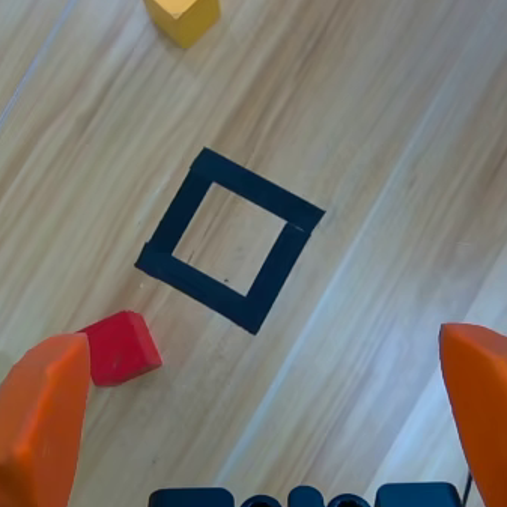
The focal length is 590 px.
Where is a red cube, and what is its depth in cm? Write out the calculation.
Position in the image: (125, 351)
Opposite edges: (105, 319), (131, 379)
Apparent span = √((131 - 105)² + (379 - 319)²) = 65 px
Physical span ≈ 4.3 cm
Distance = focal length · physical span / apparent span = 590 · 4.3 / 65 = 39.0 cm
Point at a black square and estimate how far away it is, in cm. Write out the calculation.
Position in the image: (211, 169)
Opposite edges: (195, 298), (263, 177)
Apparent span = √((263 - 195)² + (298 - 177)²) = 139 px
Physical span ≈ 10.1 cm
Distance = focal length · physical span / apparent span = 590 · 10.1 / 139 = 42.9 cm
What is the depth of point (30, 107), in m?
0.458
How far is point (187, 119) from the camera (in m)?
0.442
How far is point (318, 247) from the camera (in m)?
0.421
